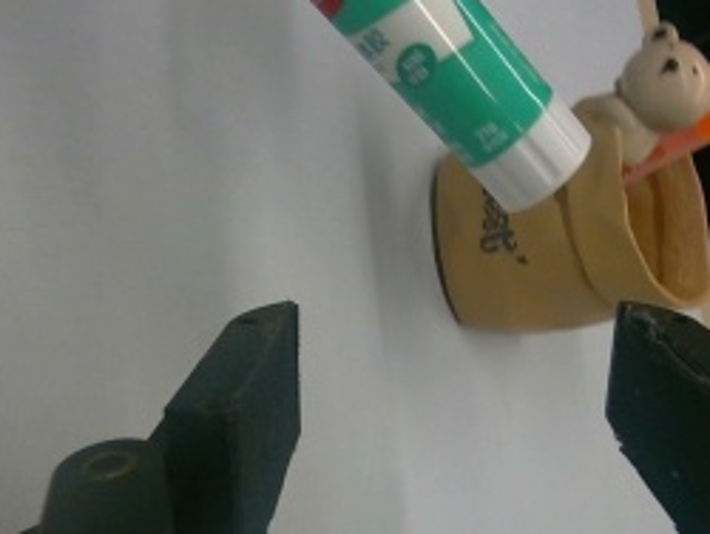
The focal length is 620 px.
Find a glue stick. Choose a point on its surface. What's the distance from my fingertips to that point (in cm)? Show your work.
Where the fingertips would meet: pixel (448, 347), depth ≈ 11.2 cm
Glue stick: pixel (410, 18), depth ≈ 11.6 cm
Ahead = object depth - fingertip depth = 11.6 - 11.2 = 0.4 cm
Right of the fingertips ≈ -0.7 cm
Down from the fingertips ≈ -6.2 cm
Distance = √(ahead² + right² + down²) = √(0.4² + (-0.7)² + (-6.2)²) = 6.3 cm
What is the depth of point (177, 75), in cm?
17.6
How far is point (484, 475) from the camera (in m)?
0.23
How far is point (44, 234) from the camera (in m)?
0.14
